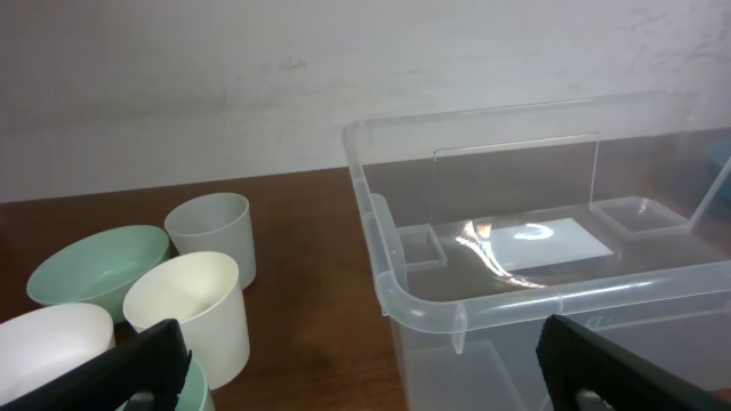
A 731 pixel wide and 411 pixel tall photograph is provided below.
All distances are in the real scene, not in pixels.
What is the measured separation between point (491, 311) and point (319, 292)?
0.237 meters

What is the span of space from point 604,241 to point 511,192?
10.9 centimetres

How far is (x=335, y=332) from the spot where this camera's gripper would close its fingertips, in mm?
237

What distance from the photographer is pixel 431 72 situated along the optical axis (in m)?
0.564

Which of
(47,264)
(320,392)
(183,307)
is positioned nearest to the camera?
(320,392)

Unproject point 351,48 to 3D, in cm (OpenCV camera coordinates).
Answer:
(-2.3, -22.8, 53.5)

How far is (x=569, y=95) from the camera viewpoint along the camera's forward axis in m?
0.607

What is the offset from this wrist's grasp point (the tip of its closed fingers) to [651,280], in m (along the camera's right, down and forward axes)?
(0.122, -0.002, 0.061)

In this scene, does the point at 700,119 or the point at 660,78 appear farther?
the point at 660,78

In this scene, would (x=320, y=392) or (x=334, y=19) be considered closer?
(x=320, y=392)

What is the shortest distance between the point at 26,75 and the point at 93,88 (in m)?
0.083

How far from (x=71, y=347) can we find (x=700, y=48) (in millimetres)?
910

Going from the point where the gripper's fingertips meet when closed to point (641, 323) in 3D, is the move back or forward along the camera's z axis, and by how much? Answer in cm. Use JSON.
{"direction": "forward", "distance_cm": 9.1}

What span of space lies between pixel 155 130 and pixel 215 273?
0.380 meters

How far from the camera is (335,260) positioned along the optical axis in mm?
405

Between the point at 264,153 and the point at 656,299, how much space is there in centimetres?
54.3

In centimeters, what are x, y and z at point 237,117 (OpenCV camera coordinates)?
(-19.9, -13.7, 56.6)

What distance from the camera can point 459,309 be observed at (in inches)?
5.97

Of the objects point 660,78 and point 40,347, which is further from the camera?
point 660,78

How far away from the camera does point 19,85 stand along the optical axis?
517mm

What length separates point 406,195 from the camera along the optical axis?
41.8 centimetres

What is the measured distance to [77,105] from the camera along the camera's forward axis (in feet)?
1.756

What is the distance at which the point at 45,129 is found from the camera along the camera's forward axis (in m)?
0.547

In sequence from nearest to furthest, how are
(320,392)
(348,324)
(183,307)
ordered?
(320,392) < (183,307) < (348,324)

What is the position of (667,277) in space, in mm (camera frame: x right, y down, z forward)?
(129, 31, 157)

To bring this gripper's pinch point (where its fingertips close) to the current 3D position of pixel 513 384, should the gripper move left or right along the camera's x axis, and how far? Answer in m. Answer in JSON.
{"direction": "right", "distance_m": 0.084}

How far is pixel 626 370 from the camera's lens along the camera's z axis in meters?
0.066
